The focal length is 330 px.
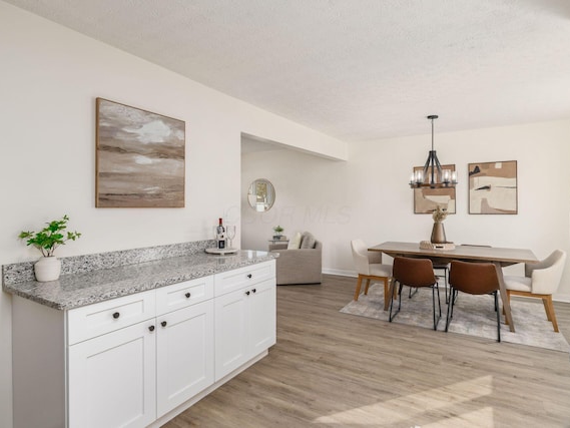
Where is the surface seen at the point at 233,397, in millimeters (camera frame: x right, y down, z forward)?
(-353, 1269, 2294)

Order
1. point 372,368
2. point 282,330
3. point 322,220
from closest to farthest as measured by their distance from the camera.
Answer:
point 372,368, point 282,330, point 322,220

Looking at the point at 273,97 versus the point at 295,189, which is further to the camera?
the point at 295,189

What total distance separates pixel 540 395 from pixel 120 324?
110 inches

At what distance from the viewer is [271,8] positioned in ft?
6.39

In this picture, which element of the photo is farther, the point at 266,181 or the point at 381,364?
the point at 266,181

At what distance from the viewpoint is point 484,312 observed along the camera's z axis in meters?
4.03

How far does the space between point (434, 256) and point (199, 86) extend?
318 centimetres

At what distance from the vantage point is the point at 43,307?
1644 millimetres

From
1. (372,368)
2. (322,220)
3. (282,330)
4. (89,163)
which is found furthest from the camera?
(322,220)

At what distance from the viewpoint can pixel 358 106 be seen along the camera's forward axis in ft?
12.6

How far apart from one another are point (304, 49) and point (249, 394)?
2522 millimetres

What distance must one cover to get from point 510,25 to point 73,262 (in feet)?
10.5

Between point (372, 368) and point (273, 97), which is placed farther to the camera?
point (273, 97)

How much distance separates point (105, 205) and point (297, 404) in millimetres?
1881

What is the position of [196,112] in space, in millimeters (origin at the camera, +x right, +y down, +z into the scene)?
(-806, -926, 3034)

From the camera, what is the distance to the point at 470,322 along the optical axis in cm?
371

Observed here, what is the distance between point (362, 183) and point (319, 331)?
3305 mm

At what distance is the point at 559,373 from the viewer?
2598mm

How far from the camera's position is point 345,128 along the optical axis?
16.3 feet

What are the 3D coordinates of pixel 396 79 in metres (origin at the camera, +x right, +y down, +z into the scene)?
(1.02, -1.23, 3.02)

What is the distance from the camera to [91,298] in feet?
5.17

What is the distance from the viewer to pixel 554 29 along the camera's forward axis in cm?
217
